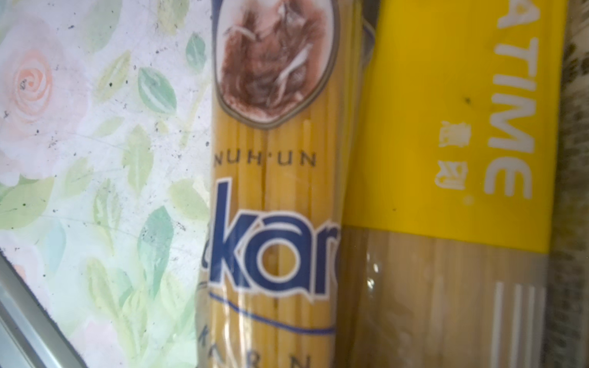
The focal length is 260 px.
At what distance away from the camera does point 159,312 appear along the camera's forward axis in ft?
0.444

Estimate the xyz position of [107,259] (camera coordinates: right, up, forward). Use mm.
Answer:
(-115, -44, 144)

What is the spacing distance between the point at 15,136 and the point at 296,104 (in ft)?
0.731

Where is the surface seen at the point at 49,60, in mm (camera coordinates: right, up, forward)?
(-172, 82, 169)

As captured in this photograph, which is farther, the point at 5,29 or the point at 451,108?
the point at 5,29

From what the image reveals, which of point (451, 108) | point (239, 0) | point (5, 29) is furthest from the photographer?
point (5, 29)

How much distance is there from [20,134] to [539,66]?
28.4cm

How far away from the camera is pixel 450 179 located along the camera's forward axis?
95 millimetres

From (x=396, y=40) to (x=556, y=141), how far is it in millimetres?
66

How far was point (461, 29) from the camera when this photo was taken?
10.2cm

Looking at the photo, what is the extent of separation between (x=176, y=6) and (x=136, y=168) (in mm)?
96

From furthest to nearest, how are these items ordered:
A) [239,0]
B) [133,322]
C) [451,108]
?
[133,322]
[451,108]
[239,0]

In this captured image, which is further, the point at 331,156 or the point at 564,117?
the point at 564,117

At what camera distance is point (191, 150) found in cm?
14.5

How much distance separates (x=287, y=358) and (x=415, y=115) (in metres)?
0.085

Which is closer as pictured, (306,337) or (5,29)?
(306,337)

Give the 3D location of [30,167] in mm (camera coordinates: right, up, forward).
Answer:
(-185, 11, 161)

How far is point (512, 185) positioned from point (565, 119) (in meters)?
0.038

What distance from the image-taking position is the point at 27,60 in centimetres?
17.2

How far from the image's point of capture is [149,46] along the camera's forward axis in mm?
158

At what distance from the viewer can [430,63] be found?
0.101 meters

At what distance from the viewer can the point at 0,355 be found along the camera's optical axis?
147 mm

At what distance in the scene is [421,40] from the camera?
0.337ft
